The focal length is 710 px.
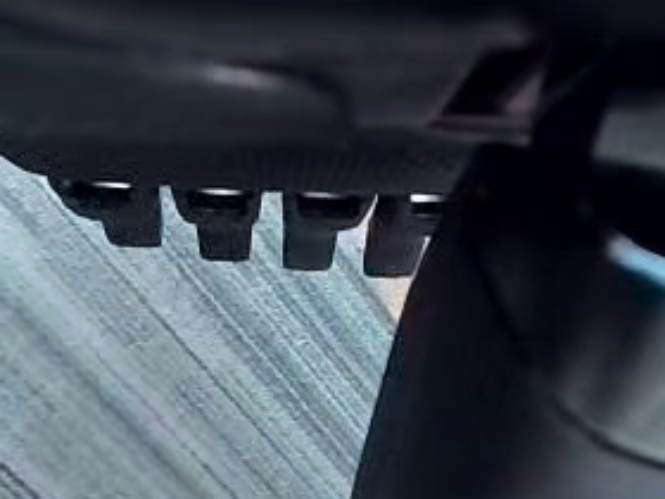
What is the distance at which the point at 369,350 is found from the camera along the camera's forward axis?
0.744 meters

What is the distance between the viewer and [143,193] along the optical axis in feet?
0.344

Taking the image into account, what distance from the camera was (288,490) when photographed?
67.6cm

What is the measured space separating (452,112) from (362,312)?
2.265 feet

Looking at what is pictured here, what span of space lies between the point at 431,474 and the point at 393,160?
3.0 cm

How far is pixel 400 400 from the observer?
0.199 ft

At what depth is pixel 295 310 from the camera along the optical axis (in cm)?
70.3

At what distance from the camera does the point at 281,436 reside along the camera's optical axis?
0.679 metres

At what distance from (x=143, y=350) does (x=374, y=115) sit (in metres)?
0.594

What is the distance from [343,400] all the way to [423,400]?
2.229 ft

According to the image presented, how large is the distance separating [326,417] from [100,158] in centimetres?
65.7

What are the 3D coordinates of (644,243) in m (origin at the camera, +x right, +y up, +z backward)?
(0.022, 0.000, -0.052)

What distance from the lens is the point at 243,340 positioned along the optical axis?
2.198 ft

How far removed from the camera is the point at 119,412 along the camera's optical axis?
60.0cm

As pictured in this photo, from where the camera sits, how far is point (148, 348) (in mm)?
621

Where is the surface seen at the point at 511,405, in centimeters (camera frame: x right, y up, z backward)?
(1.2, -1.1, -4.9)

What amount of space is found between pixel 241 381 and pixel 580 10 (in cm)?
63.8

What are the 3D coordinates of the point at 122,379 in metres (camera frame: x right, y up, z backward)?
(-0.186, -0.114, -0.605)
